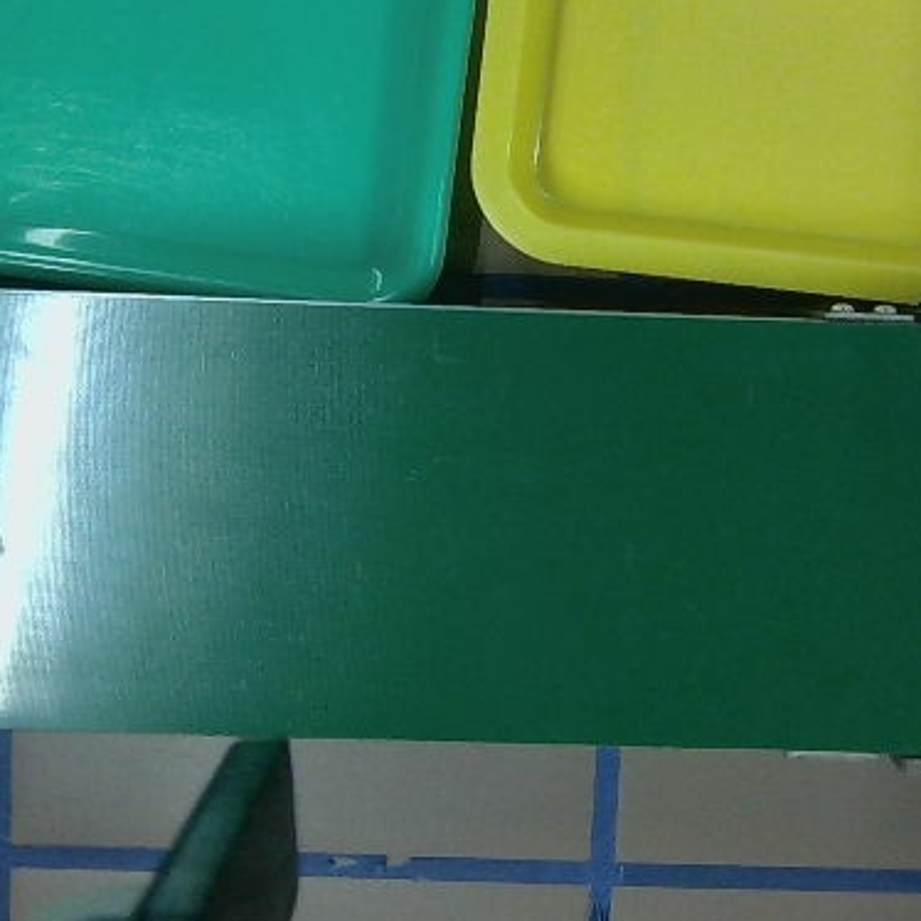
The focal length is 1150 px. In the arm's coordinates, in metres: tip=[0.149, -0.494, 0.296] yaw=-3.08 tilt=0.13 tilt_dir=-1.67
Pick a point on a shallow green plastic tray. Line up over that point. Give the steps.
Shallow green plastic tray: at (131, 11)
Where the gripper would land: (574, 524)
Error right in the picture ≈ -0.165 m
Error up in the picture ≈ 0.195 m
Picture right, in the arm's axes = (cos(yaw), sin(yaw)) = (cos(-3.08), sin(-3.08)) = (-0.998, -0.062)
Picture up, in the arm's axes = (-sin(yaw), cos(yaw)) = (0.062, -0.998)
Move = error right × picture right + error up × picture up = -0.165 × (-0.998, -0.062) + 0.195 × (0.062, -0.998) = (0.177, -0.184) m
Goal = tip + move = (0.149, -0.494) + (0.177, -0.184) = (0.326, -0.678) m
Length of the move = √(0.177² + (-0.184)²) = 0.255 m
Already lined up (within 0.02 m)? 0.255 ≥ 0.02, so no
